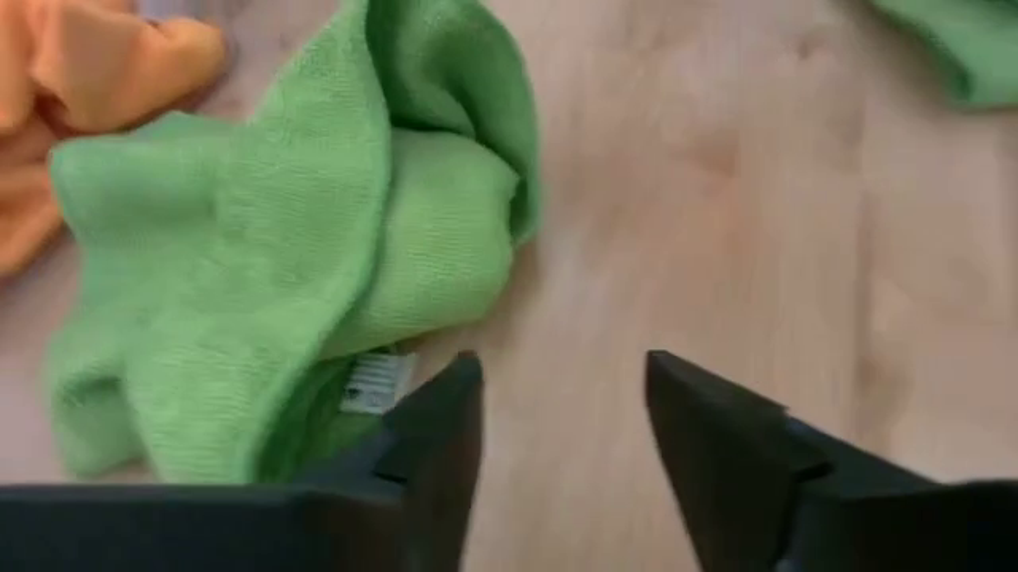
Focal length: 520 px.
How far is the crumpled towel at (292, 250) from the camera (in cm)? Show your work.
Real span ≈ 16.0 cm
Endpoints: (48, 374), (537, 128)
Apparent span = √((537 - 48)² + (374 - 128)²) = 547 px
Distance from the camera = focal length × real span / apparent span = 520 × 16.0 / 547 = 15.2 cm
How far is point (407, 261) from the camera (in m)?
0.153
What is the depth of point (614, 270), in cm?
18.9
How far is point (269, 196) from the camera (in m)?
0.152
